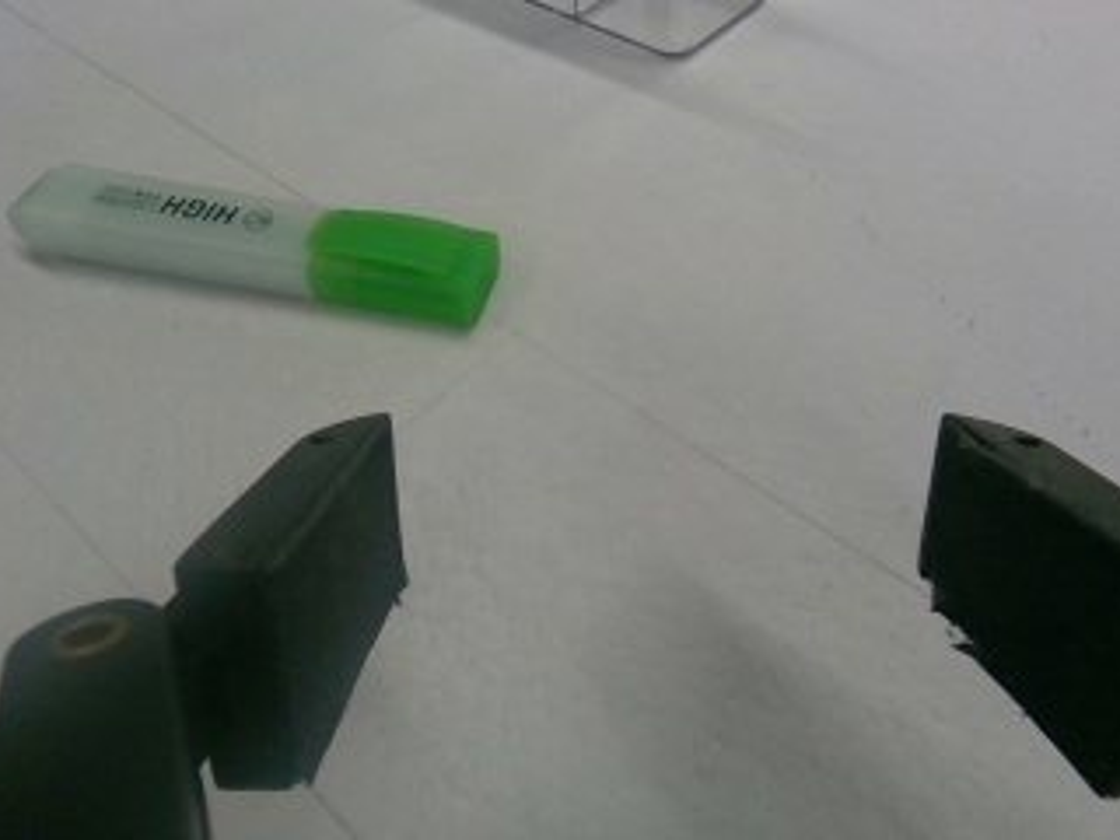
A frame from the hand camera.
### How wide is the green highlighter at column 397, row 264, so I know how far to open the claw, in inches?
0.9 in

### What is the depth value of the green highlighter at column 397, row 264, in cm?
17.2 cm

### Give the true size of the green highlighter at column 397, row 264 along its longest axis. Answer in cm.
11.9 cm

